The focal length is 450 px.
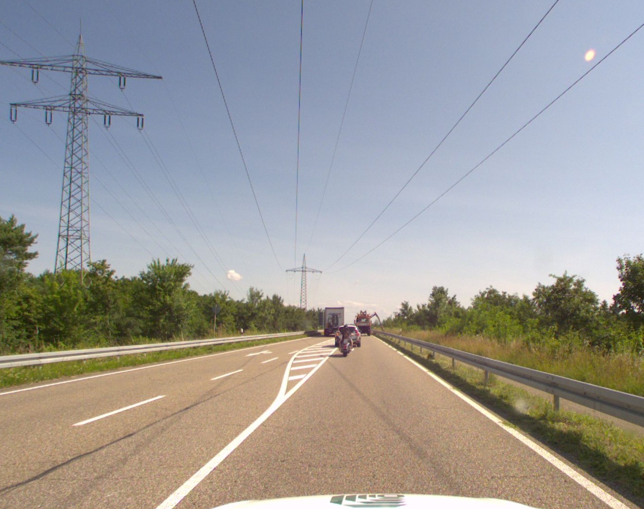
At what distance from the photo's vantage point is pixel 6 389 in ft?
38.1

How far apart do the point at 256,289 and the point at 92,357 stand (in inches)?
1592

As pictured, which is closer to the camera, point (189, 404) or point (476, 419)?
point (476, 419)

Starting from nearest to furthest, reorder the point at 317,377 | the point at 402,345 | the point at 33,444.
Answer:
the point at 33,444 → the point at 317,377 → the point at 402,345

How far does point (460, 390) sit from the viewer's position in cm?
992

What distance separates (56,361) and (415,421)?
11.8 metres

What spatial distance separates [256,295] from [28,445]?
4985 centimetres

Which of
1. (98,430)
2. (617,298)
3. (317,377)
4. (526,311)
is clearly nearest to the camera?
(98,430)

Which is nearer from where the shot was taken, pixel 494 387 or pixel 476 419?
pixel 476 419

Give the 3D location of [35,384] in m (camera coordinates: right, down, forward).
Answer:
(-7.59, 3.46, 12.47)

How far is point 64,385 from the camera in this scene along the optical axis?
12.2m

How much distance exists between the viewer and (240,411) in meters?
8.06

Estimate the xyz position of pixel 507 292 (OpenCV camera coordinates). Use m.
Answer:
(20.49, 4.10, 48.14)

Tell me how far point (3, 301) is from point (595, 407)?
73.0 feet

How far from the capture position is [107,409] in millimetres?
8516

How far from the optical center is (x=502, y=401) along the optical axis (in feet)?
26.1

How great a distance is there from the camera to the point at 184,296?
35.0 metres

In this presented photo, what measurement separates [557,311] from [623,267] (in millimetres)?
7529

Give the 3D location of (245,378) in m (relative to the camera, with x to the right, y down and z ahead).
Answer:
(-2.21, 3.61, 13.18)

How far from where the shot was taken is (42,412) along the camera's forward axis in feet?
27.7

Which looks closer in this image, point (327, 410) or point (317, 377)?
point (327, 410)

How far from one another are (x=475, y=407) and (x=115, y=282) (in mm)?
24548

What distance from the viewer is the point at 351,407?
8.11m
